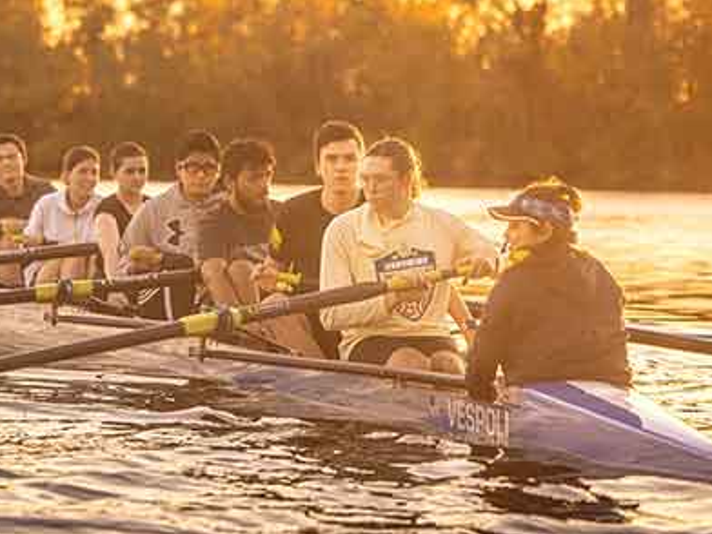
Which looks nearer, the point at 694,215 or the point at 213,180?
the point at 213,180

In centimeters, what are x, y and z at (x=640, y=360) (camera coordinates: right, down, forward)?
(239, 79, 1528)

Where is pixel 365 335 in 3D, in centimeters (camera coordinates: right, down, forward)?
(6, 41, 1083)

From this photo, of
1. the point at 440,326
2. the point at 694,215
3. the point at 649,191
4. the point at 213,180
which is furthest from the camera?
the point at 649,191

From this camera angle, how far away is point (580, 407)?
8.95m

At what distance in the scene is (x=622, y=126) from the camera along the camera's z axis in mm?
69220

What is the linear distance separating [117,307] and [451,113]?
58.2 meters

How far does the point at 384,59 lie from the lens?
72411mm

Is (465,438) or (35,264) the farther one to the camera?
(35,264)

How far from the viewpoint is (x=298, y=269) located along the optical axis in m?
12.1

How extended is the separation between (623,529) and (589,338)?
1.52 m

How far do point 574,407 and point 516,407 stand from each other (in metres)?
0.38

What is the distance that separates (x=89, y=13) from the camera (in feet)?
247

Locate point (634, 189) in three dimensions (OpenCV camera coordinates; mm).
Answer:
(10238, -2846, 66671)

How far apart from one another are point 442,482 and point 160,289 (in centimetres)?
508

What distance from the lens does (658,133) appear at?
68547 mm

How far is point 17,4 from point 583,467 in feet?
219

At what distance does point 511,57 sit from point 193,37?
14073mm

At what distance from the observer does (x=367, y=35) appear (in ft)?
241

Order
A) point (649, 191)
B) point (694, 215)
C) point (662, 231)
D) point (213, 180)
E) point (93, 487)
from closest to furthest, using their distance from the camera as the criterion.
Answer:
point (93, 487), point (213, 180), point (662, 231), point (694, 215), point (649, 191)

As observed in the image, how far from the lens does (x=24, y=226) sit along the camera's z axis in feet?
53.7

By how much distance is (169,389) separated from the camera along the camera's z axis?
12.8 metres

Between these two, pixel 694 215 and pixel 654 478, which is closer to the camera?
pixel 654 478
